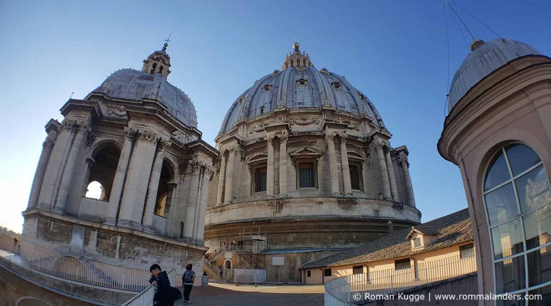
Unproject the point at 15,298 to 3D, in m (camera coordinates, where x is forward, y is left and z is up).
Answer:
(13.78, 11.54, -6.47)

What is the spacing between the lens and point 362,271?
63.5 ft

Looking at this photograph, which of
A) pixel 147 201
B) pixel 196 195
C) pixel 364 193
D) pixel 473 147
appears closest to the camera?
pixel 473 147

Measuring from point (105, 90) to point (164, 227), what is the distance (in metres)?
12.1

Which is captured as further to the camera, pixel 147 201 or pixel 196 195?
pixel 196 195

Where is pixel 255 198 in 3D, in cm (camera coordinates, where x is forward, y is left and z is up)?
(3491, 221, -508)

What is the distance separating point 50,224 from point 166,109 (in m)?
11.2

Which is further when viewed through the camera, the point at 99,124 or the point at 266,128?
the point at 266,128

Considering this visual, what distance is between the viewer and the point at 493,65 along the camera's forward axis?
297 inches

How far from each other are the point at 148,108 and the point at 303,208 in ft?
55.7

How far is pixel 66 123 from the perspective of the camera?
829 inches

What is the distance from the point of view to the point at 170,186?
82.7 feet

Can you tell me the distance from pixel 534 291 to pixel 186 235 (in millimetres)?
20914

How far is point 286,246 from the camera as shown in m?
28.8

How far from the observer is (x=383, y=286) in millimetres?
13891

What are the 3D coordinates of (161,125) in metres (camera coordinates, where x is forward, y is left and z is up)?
(22.44, 8.26, 2.02)

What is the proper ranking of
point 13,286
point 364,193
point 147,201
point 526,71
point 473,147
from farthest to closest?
point 364,193
point 147,201
point 13,286
point 473,147
point 526,71

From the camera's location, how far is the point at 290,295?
15055 millimetres

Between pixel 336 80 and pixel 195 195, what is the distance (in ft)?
110

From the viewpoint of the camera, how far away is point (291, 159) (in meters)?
35.8

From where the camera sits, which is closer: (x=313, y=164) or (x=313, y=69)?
(x=313, y=164)

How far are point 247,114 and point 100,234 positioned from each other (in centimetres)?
2915

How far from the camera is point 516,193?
20.2ft
